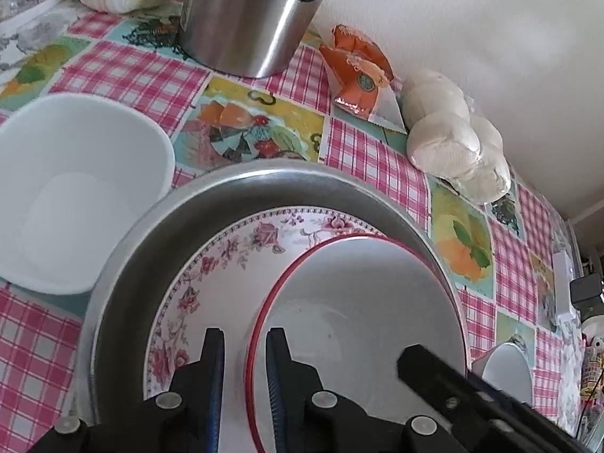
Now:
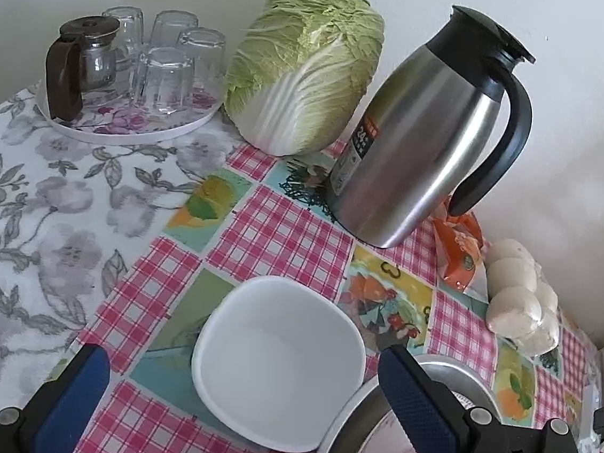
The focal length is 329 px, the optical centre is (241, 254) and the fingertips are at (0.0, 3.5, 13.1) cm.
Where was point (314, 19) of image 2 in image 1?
out of view
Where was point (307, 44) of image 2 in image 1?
out of view
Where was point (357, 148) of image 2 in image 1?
out of view
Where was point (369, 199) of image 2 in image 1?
[220, 25]
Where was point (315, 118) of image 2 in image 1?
out of view
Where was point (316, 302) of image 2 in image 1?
[109, 111]
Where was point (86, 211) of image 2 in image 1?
out of view
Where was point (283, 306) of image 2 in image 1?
[64, 125]
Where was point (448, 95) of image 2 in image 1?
out of view
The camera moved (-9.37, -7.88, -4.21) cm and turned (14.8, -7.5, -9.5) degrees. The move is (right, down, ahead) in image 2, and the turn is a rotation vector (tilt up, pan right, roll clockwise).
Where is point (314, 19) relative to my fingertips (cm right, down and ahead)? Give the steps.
In image 1: out of view, so can't triangulate
Depth by eye ≈ 22.6 cm
Right of the camera ≈ 6.3 cm
Down from the camera ≈ -20.3 cm
Offset = (right, down, depth) - fingertips = (6.3, -20.3, 22.6) - (0.0, 3.5, 13.1) = (6.3, -23.8, 9.5) cm
If I closed now, would that point be between the fingertips? no
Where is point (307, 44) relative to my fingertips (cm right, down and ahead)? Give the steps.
In image 1: out of view, so can't triangulate
Depth by eye ≈ 24.0 cm
Right of the camera ≈ 5.8 cm
Down from the camera ≈ -18.3 cm
Offset = (right, down, depth) - fingertips = (5.8, -18.3, 24.0) - (0.0, 3.5, 13.1) = (5.8, -21.8, 10.9) cm
If I closed now, would that point be between the fingertips? no
